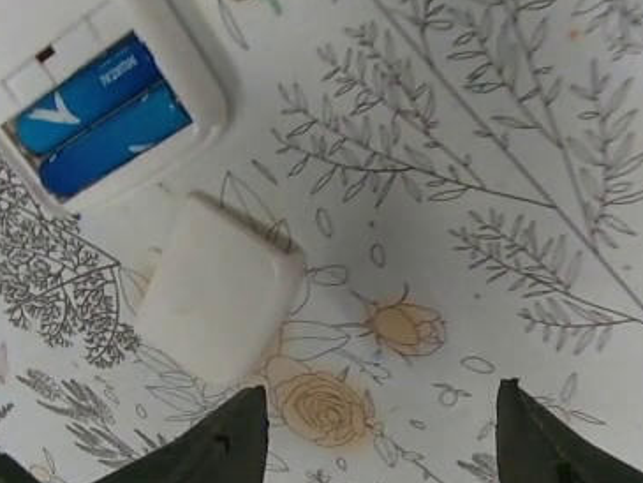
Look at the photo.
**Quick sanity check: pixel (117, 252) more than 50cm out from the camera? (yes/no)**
No

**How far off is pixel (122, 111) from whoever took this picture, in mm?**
163mm

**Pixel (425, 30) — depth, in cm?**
15cm

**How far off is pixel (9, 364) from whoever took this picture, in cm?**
23cm

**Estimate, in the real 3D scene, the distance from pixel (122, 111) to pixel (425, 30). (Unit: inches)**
3in

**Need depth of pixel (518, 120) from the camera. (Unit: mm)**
150mm

